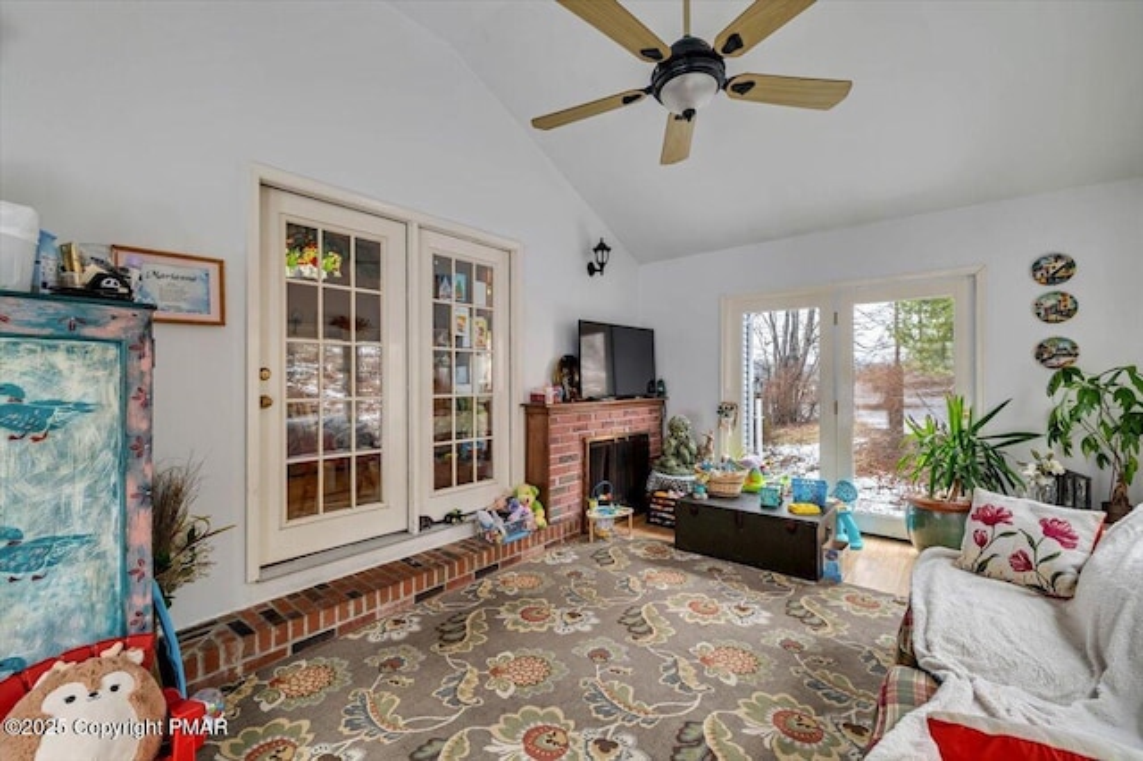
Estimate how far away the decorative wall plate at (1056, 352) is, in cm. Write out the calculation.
Edges: (1033, 352), (1079, 352)
Physical size ≈ 29.1 cm
Size in the image = 1079 − 1033 = 46 px
Focal length ≈ 490 px
Depth = focal length × physical size ÷ size in the image = 490 × 29.1 ÷ 46 = 310.0 cm
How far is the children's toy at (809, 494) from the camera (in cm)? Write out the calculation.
Edges: (791, 492), (828, 492)
Physical size ≈ 24.1 cm
Size in the image = 828 − 791 = 37 px
Depth = focal length × physical size ÷ size in the image = 490 × 24.1 ÷ 37 = 319.2 cm
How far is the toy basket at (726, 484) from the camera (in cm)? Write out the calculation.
Edges: (706, 483), (745, 481)
Physical size ≈ 27.4 cm
Size in the image = √((745 − 706)² + (483 − 481)²) = 39 px
Depth = focal length × physical size ÷ size in the image = 490 × 27.4 ÷ 39 = 344.3 cm
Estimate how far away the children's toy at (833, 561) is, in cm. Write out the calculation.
Edges: (837, 540), (830, 583)
Physical size ≈ 25.6 cm
Size in the image = √((837 − 830)² + (583 − 540)²) = 44 px
Depth = focal length × physical size ÷ size in the image = 490 × 25.6 ÷ 44 = 285.1 cm
